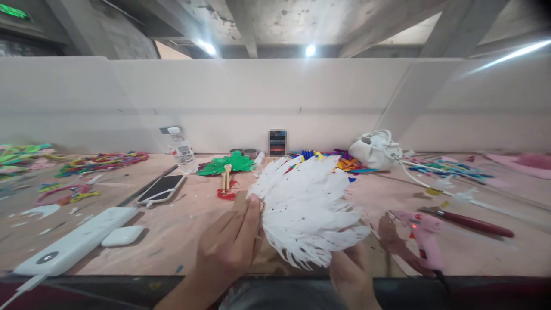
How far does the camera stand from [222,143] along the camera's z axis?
2.491 feet

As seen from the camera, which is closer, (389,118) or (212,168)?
(212,168)

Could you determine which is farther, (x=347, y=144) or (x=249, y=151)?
(x=347, y=144)

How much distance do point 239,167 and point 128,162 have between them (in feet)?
1.658

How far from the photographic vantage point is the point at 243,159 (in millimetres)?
596

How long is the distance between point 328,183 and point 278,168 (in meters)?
0.097

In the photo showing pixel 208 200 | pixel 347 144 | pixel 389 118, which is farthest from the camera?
pixel 347 144

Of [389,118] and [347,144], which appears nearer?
[389,118]

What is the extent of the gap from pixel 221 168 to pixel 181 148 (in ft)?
0.544

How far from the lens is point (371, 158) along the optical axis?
55.1cm

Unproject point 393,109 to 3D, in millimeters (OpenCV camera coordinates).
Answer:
(527, -268, 593)

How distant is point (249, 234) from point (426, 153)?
1.073 m

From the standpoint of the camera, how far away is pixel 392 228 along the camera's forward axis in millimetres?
315

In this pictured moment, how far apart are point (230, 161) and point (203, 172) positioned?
11.8cm

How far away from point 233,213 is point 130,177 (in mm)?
582

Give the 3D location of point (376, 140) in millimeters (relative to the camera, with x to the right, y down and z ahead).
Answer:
(457, -91, 594)

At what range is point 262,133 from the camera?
2.690ft

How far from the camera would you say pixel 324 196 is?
153mm

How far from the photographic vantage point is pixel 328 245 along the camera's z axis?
0.136 metres

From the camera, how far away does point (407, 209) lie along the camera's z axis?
368 mm

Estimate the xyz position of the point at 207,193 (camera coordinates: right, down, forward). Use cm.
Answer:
(-19.8, 15.2, 42.9)

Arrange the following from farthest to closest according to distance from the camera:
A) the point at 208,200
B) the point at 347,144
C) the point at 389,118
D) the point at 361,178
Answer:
1. the point at 347,144
2. the point at 389,118
3. the point at 361,178
4. the point at 208,200

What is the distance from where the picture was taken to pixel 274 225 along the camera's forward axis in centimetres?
17.2
